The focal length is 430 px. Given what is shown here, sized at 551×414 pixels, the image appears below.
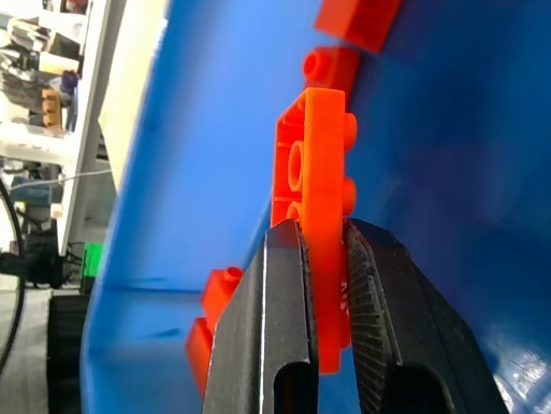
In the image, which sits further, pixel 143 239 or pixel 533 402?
pixel 143 239

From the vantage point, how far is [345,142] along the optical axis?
99mm

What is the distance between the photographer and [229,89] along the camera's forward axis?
0.504 feet

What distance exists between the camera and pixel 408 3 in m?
0.135

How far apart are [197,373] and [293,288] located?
13.3 centimetres

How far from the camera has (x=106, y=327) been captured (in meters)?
0.193

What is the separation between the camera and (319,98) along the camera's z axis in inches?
3.78

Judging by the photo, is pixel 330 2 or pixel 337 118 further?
pixel 330 2

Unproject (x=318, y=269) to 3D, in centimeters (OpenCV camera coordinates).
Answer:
(0.9, 1.4, 9.3)

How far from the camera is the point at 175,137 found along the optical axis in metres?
0.156

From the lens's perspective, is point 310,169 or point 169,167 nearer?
point 310,169

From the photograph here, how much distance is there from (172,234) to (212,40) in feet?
0.265

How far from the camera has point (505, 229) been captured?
4.13 inches

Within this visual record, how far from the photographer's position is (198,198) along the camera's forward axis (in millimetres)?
173

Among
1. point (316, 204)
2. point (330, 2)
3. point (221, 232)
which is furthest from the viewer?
point (221, 232)

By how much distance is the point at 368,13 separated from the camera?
0.136 meters

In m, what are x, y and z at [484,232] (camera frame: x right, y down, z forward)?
(0.053, 0.006, 0.109)

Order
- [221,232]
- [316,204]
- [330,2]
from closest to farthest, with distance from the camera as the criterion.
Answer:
[316,204] < [330,2] < [221,232]

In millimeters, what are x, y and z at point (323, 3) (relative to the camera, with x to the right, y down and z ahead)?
(17, -71, 146)

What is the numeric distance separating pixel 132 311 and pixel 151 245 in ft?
0.126

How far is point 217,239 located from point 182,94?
6.7 centimetres

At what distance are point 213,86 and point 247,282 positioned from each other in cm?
9.6

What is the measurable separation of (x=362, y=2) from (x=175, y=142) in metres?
0.080
